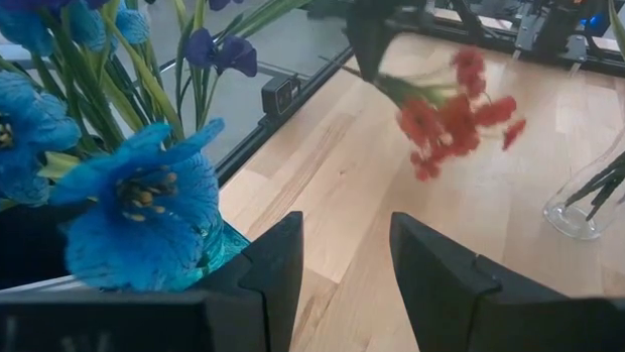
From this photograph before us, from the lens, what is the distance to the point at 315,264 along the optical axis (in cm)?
34.0

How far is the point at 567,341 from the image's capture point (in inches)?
1.58

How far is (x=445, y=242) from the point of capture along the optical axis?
8.1cm

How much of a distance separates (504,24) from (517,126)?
37.9 cm

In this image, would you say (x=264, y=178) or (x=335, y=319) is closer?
(x=335, y=319)

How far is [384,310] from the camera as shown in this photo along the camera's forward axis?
0.307m

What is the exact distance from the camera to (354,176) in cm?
42.8

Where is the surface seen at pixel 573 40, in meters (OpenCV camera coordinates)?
(0.508, -0.263, 0.631)

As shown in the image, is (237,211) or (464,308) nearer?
(464,308)

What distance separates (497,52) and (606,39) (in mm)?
229

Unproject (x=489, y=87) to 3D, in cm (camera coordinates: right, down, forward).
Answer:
(31.7, -15.9, 58.3)

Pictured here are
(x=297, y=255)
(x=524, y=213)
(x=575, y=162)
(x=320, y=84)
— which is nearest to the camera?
(x=297, y=255)

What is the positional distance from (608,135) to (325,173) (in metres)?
0.441

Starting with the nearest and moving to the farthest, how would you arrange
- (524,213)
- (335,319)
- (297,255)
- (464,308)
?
(464,308)
(297,255)
(335,319)
(524,213)

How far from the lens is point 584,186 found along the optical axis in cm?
35.2

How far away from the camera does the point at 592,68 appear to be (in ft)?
2.047

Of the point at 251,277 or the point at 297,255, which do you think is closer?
the point at 251,277

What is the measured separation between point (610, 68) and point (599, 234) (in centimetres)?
43.9

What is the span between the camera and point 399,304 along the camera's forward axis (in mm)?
311

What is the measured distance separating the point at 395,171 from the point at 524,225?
0.160m

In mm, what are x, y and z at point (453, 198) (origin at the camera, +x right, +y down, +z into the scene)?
(174, 27, 403)

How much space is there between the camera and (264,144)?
473mm

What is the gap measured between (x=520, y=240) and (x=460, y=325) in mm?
363
